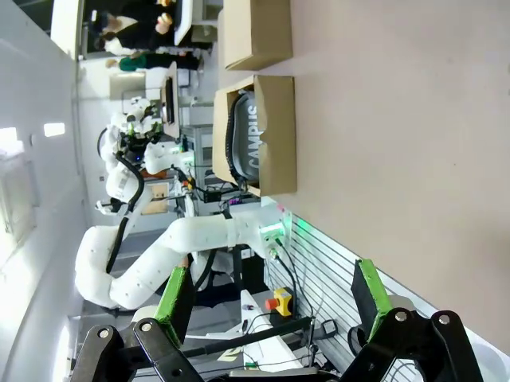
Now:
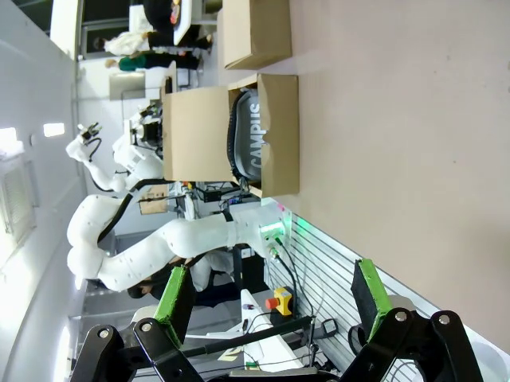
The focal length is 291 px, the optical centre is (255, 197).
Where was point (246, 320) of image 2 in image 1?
[246, 320]
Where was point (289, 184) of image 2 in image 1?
[286, 183]
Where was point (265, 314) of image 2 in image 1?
[265, 315]
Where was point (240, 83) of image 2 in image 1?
[238, 86]
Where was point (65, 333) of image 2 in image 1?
[65, 333]
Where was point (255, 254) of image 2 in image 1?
[255, 254]
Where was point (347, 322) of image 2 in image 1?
[347, 323]
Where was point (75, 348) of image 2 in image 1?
[74, 348]
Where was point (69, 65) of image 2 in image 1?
[70, 65]
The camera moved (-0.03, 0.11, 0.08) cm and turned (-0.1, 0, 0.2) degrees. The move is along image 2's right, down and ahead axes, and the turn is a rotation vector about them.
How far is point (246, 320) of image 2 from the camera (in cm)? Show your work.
In image 1: (246, 320)
Lens distortion: too large to triangulate
Depth by eye ≈ 113.8 cm
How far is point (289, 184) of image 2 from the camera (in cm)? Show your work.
In image 1: (286, 183)
Lens distortion: small
Without the rotation = (286, 183) rotated by (0.1, 0, -0.2) degrees = (286, 182)
Disparity in x = 286 - 289 = -3 px, too small to triangulate
Depth by eye ≈ 59.9 cm
